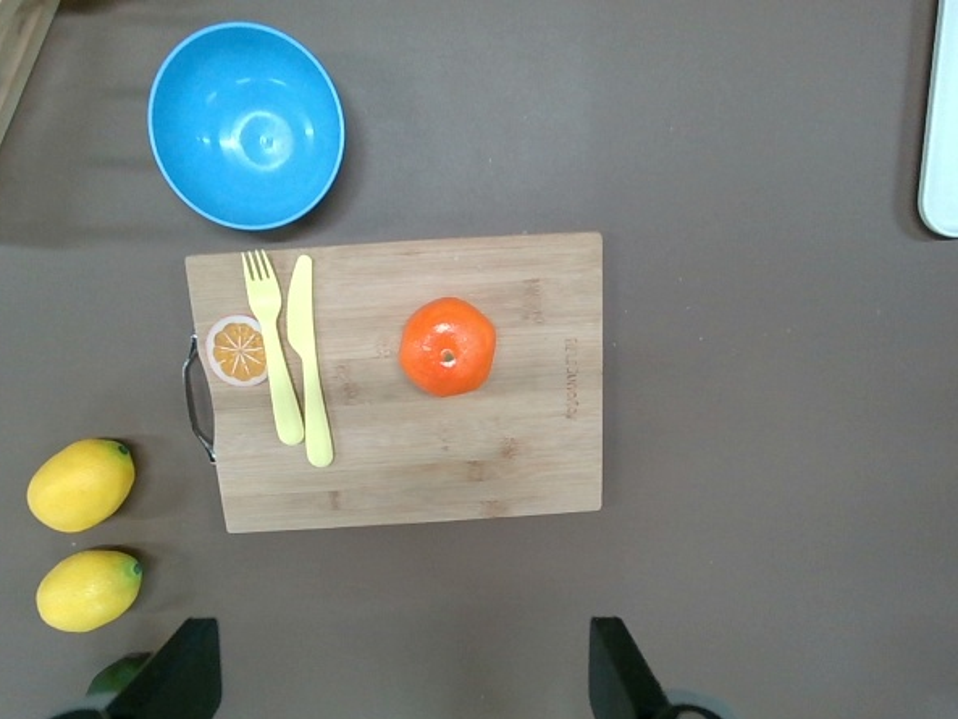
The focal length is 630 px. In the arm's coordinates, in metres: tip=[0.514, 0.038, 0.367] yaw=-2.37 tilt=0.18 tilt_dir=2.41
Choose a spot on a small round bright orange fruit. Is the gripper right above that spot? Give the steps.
Small round bright orange fruit: pixel (446, 354)
Where the gripper would land: (425, 367)
Offset right in the image ~ 0.015 m
Offset up in the image ~ 0.009 m
Image right, in the arm's axes = (cos(yaw), sin(yaw)) = (cos(-2.37), sin(-2.37)) = (-0.717, -0.697)
Image up, in the arm's axes = (-sin(yaw), cos(yaw)) = (0.697, -0.717)
Move = offset right * image right + offset up * image up = 0.015 * (-0.717, -0.697) + 0.009 * (0.697, -0.717) = (-0.004, -0.017) m
Target = tip + move = (0.514, 0.038) + (-0.004, -0.017) = (0.510, 0.021) m
Length of the move = sqrt((-0.004)**2 + (-0.017)**2) = 0.017 m
Lined up (within 0.02 m)? 0.017 < 0.02, so yes
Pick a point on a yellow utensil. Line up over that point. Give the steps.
Yellow utensil: pixel (264, 286)
Where the gripper would land: (425, 367)
Offset right in the image ~ -0.126 m
Offset up in the image ~ 0.057 m
Image right, in the arm's axes = (cos(yaw), sin(yaw)) = (cos(-2.37), sin(-2.37)) = (-0.717, -0.697)
Image up, in the arm's axes = (-sin(yaw), cos(yaw)) = (0.697, -0.717)
Move = offset right * image right + offset up * image up = -0.126 * (-0.717, -0.697) + 0.057 * (0.697, -0.717) = (0.130, 0.047) m
Target = tip + move = (0.514, 0.038) + (0.130, 0.047) = (0.644, 0.085) m
Length of the move = sqrt(0.130**2 + 0.047**2) = 0.138 m
Lined up already (within 0.02 m)? 0.138 >= 0.02, so no
